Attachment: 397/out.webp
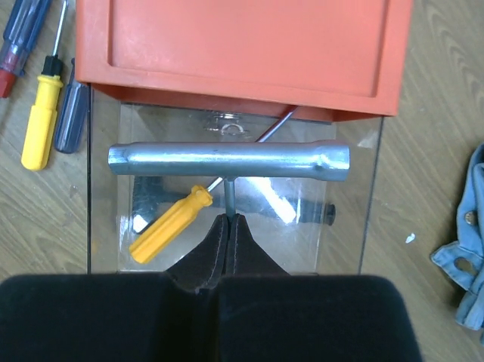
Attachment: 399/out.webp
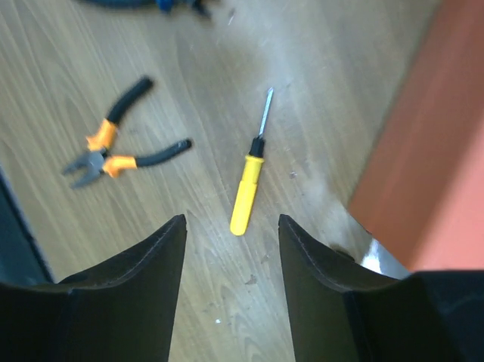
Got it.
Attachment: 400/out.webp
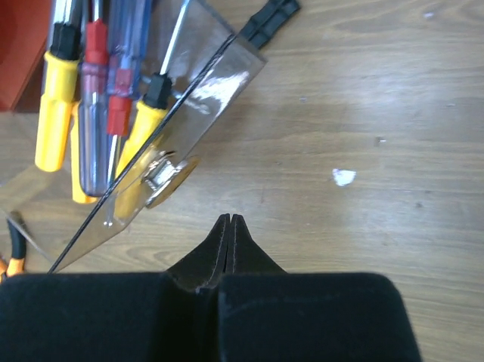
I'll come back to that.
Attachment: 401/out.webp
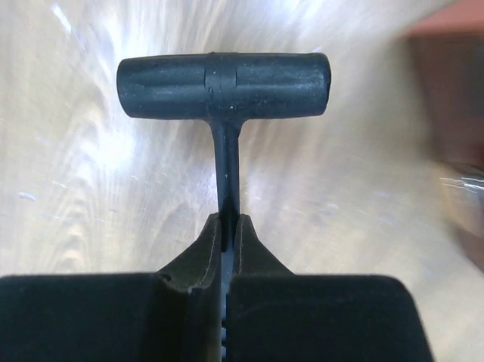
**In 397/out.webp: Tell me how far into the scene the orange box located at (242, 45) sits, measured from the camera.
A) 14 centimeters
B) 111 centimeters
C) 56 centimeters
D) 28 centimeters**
A)

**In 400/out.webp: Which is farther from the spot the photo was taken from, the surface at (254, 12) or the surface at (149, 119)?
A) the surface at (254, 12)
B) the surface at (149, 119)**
A)

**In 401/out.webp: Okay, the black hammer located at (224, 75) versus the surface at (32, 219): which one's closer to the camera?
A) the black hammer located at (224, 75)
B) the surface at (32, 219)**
A)

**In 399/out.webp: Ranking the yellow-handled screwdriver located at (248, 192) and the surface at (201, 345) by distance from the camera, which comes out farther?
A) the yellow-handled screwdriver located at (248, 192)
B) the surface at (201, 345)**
B)

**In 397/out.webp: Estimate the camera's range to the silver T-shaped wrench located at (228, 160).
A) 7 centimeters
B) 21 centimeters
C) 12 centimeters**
C)

